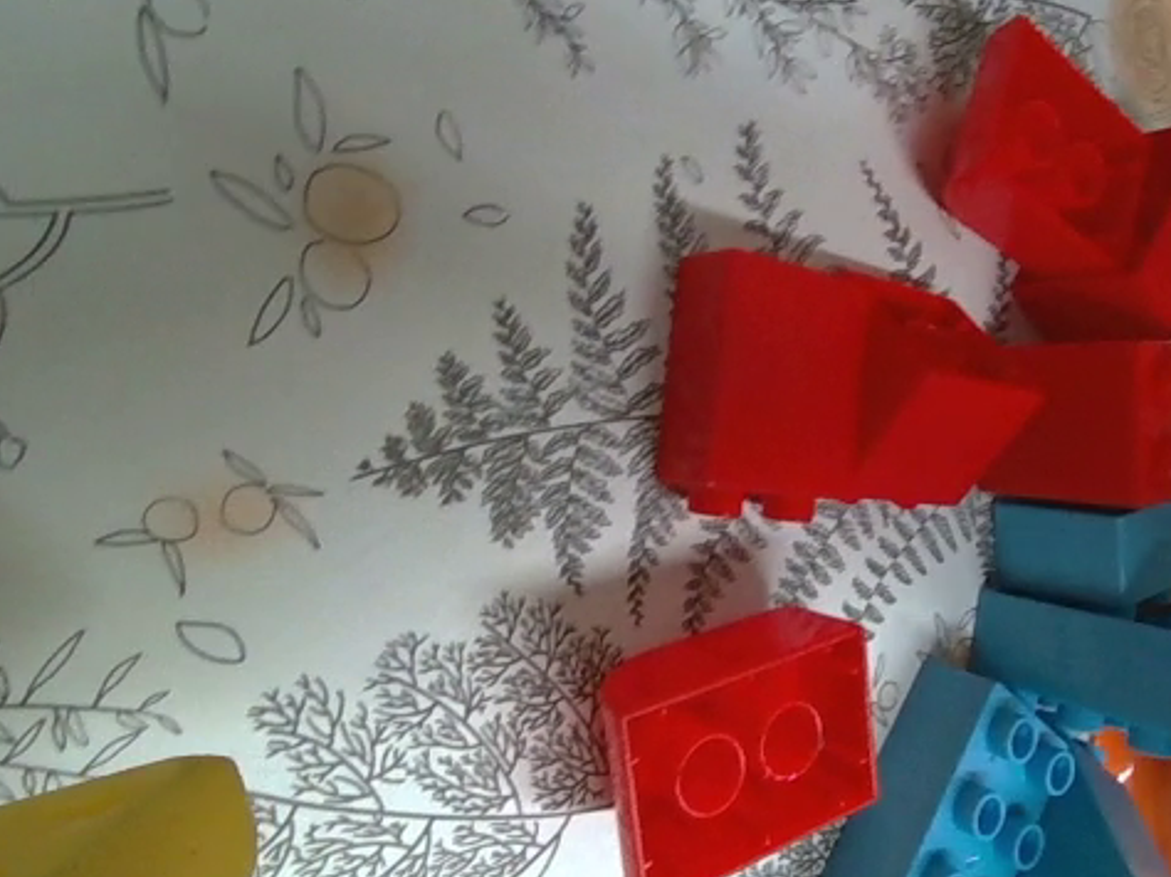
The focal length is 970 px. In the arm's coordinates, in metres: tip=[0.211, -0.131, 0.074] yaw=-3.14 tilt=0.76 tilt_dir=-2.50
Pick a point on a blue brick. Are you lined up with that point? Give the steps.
Blue brick: pixel (972, 848)
Going straight down, the gripper lands at: (468, 662)
Gap right in the image ≈ 0.094 m
Gap up in the image ≈ -0.048 m
Image right, in the arm's axes = (cos(yaw), sin(yaw)) = (cos(-3.14), sin(-3.14)) = (-1.000, -0.002)
Image up, in the arm's axes = (-sin(yaw), cos(yaw)) = (0.002, -1.000)
Move = gap right × image right + gap up × image up = 0.094 × (-1.000, -0.002) + (-0.048) × (0.002, -1.000) = (-0.094, 0.048) m
Goal = tip + move = (0.211, -0.131) + (-0.094, 0.048) = (0.117, -0.083) m
Length of the move = √((-0.094)² + 0.048²) = 0.106 m
Lined up (within 0.02 m)? 0.106 ≥ 0.02, so no
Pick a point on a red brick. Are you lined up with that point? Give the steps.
Red brick: pixel (737, 754)
Going straight down, the gripper lands at: (468, 662)
Gap right in the image ≈ 0.035 m
Gap up in the image ≈ -0.015 m
Image right, in the arm's axes = (cos(yaw), sin(yaw)) = (cos(-3.14), sin(-3.14)) = (-1.000, -0.002)
Image up, in the arm's axes = (-sin(yaw), cos(yaw)) = (0.002, -1.000)
Move = gap right × image right + gap up × image up = 0.035 × (-1.000, -0.002) + (-0.015) × (0.002, -1.000) = (-0.035, 0.015) m
Goal = tip + move = (0.211, -0.131) + (-0.035, 0.015) = (0.176, -0.116) m
Length of the move = √((-0.035)² + 0.015²) = 0.038 m
Lined up (within 0.02 m)? 0.038 ≥ 0.02, so no
